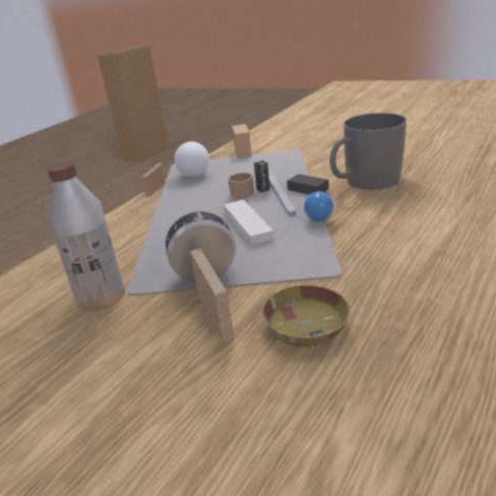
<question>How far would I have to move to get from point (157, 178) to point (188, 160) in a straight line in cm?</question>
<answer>7 cm</answer>
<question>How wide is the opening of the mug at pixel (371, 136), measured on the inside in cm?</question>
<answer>9 cm</answer>
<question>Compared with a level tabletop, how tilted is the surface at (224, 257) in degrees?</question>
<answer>89°</answer>
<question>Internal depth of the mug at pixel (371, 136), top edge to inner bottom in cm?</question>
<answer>10 cm</answer>
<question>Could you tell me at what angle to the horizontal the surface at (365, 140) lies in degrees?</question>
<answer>89°</answer>
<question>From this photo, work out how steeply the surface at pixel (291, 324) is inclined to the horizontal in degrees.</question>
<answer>0°</answer>
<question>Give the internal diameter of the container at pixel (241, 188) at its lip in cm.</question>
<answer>4 cm</answer>
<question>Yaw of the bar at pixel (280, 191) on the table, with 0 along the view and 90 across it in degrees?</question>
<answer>6°</answer>
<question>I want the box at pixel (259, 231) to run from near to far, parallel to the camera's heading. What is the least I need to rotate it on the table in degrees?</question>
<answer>17°</answer>
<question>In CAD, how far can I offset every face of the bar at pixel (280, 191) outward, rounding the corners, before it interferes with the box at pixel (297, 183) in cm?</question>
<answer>1 cm</answer>
